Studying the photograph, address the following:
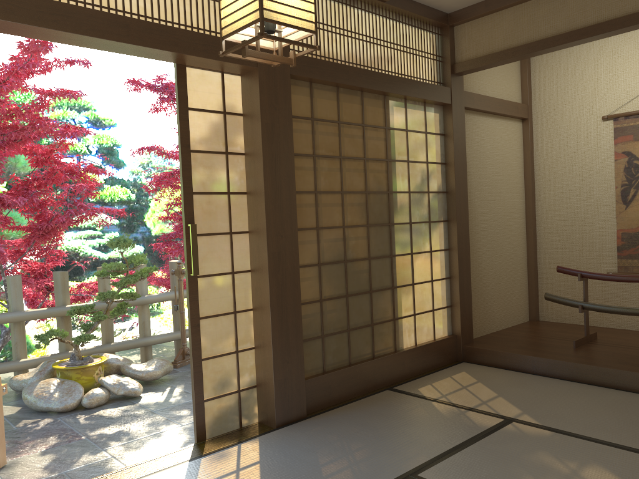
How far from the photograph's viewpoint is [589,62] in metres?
5.26

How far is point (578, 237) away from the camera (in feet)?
17.8

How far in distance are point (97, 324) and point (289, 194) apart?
97.0 inches

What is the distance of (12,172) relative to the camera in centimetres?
824

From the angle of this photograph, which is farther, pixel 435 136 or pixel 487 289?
pixel 487 289

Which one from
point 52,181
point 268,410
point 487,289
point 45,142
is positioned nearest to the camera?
point 268,410

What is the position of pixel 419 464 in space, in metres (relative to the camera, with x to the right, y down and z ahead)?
(0.51, 1.15, 2.83)

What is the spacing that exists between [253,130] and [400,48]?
5.52 feet

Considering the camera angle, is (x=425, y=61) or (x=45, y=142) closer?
(x=425, y=61)

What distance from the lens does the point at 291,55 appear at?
1817 millimetres

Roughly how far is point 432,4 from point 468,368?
2.99 metres

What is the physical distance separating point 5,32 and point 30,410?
3.01 metres

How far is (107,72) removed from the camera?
356 inches

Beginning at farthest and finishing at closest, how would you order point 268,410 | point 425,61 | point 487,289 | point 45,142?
point 45,142, point 487,289, point 425,61, point 268,410

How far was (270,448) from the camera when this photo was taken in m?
3.12

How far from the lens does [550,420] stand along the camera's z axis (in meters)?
3.34

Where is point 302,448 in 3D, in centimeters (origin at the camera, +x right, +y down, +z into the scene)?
(-9, 117, 311)

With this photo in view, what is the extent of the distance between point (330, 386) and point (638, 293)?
3.14m

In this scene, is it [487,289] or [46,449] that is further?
[487,289]

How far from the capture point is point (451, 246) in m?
4.83

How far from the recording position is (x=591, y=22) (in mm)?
3941

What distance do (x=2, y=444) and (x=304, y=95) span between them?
2.87m

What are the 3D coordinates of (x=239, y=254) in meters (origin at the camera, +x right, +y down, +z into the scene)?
(-0.51, 0.09, 3.51)
